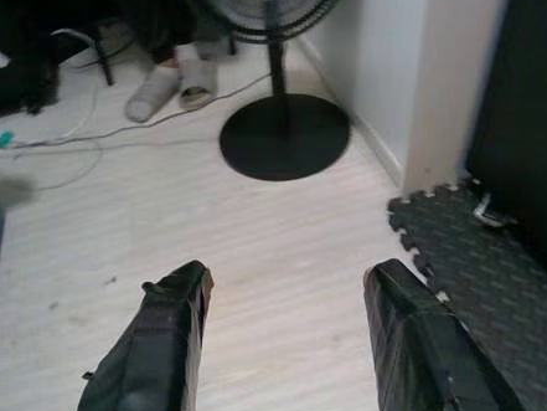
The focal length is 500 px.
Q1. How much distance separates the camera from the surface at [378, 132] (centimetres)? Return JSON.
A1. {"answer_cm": 111.1}

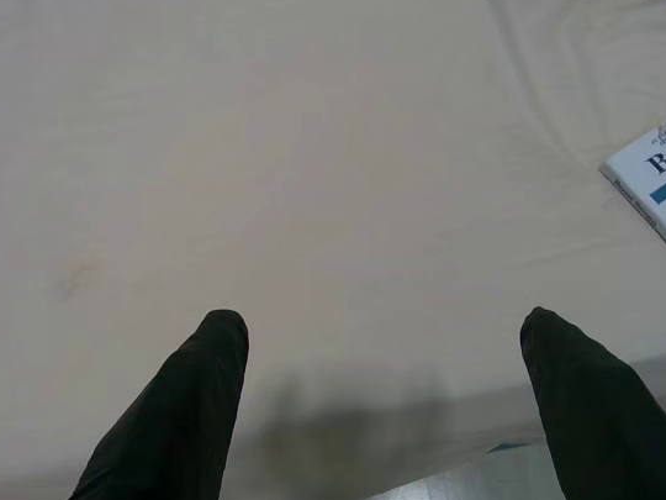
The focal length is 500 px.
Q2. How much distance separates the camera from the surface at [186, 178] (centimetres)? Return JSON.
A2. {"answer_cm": 35.8}

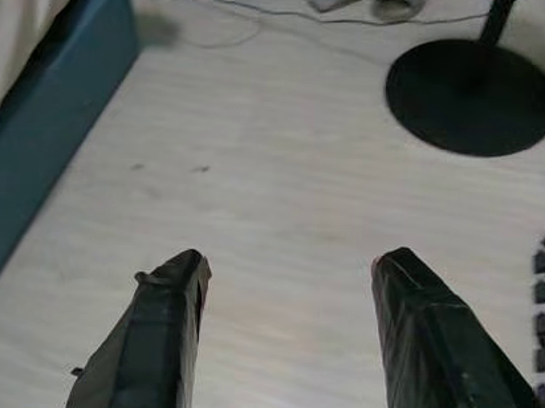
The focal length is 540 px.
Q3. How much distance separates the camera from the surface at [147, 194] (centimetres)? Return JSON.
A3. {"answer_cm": 97.9}

